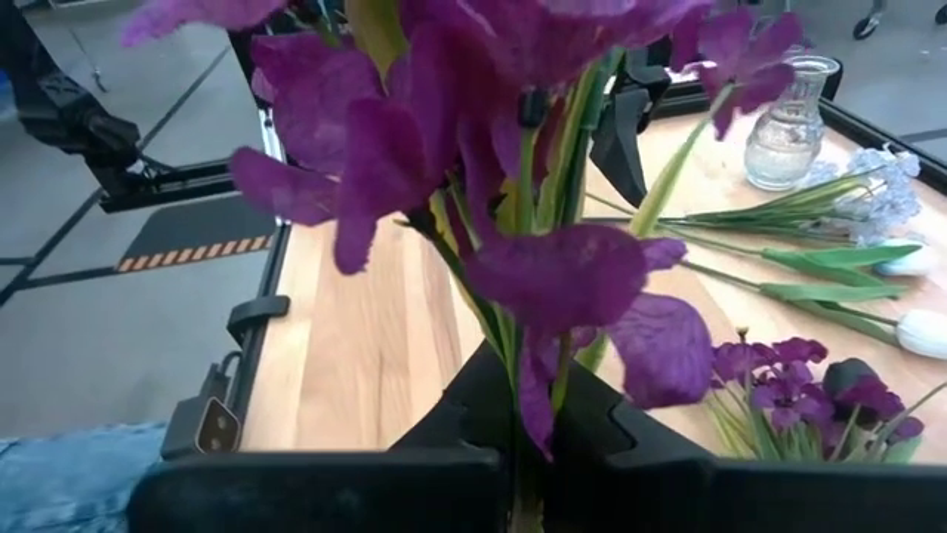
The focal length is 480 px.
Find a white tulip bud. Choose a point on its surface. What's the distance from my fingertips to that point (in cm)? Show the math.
Where the fingertips would meet: pixel (521, 350), depth ≈ 10.9 cm
White tulip bud: pixel (922, 324), depth ≈ 35.9 cm
Ahead = object depth − fingertip depth = 35.9 − 10.9 = 25.0 cm
Right of the fingertips ≈ 32.9 cm
Down from the fingertips ≈ 2.4 cm
Straight-line distance = √(ahead² + right² + down²) = √(25.0² + 32.9² + 2.4²) = 41.4 cm
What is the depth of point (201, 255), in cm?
201.4
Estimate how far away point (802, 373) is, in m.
0.296
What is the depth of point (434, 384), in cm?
40.0
